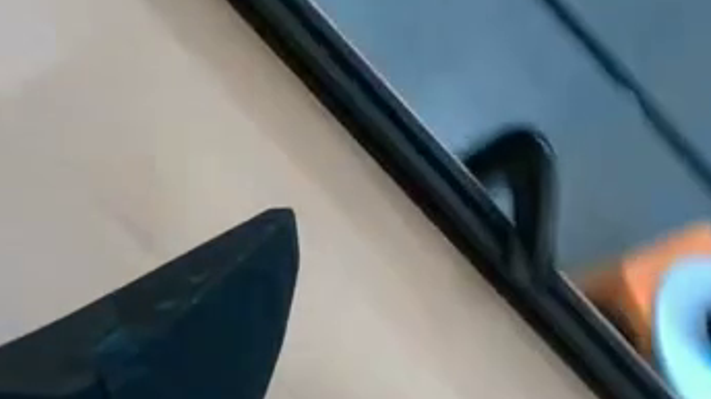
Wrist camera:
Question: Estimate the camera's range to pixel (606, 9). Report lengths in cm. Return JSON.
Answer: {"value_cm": 188.9}

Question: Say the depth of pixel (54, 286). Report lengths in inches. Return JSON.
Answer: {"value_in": 10.1}

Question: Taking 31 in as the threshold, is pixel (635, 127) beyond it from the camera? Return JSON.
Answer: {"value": true}

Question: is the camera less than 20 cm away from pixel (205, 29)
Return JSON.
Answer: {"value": false}

